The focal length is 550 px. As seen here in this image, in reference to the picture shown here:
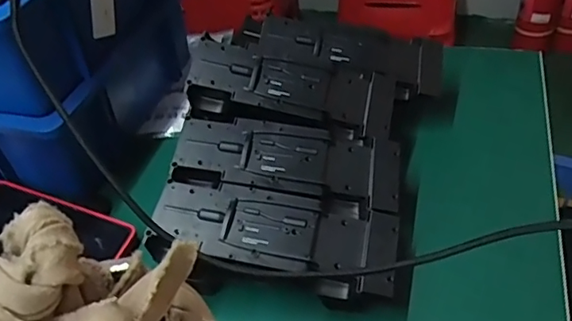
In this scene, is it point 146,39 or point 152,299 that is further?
point 146,39

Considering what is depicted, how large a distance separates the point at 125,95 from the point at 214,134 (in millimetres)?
170

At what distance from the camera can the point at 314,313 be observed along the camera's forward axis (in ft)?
1.42

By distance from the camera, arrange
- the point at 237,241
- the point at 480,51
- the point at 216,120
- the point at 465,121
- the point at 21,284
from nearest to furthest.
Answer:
the point at 21,284
the point at 237,241
the point at 216,120
the point at 465,121
the point at 480,51

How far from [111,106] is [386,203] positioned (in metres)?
0.30

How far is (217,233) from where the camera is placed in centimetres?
42.6

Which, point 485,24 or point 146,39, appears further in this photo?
point 485,24

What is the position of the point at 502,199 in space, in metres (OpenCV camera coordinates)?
(0.210, 0.037, 0.531)

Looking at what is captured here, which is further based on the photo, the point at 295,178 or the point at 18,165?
the point at 18,165

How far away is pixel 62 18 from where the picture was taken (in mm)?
484

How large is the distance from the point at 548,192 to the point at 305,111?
247 mm

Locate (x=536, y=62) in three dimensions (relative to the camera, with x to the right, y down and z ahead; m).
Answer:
(0.293, -0.115, 0.638)

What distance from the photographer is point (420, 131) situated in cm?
57.7

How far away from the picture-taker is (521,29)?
6.217ft

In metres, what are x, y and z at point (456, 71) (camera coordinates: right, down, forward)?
(0.192, -0.101, 0.614)

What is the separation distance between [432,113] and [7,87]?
413 millimetres

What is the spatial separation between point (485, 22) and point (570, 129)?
20.76 inches

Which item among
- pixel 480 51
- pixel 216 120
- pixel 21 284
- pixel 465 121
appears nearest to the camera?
pixel 21 284

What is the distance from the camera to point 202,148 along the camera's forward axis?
47.0 centimetres

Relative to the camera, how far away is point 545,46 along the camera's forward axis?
1.93 m

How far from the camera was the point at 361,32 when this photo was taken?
0.58m

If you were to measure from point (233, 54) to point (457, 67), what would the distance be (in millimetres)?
265

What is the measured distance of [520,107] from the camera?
1.943 feet
